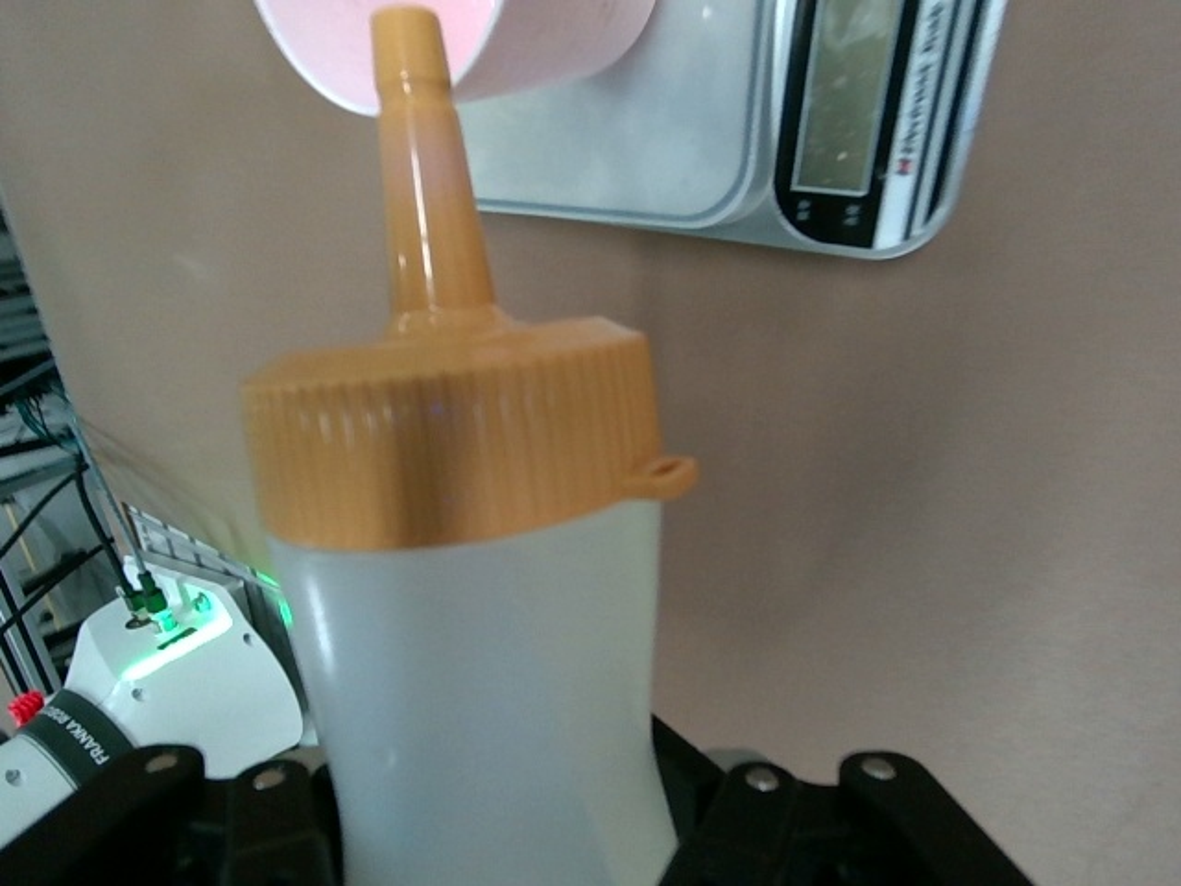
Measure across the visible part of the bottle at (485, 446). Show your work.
Real span ~ 5.4 cm
Opposite edges: (250, 446), (659, 446)
Apparent span = 659 - 250 = 409 px
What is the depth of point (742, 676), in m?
0.317
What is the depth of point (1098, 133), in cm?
18.5
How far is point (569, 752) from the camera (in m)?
0.102
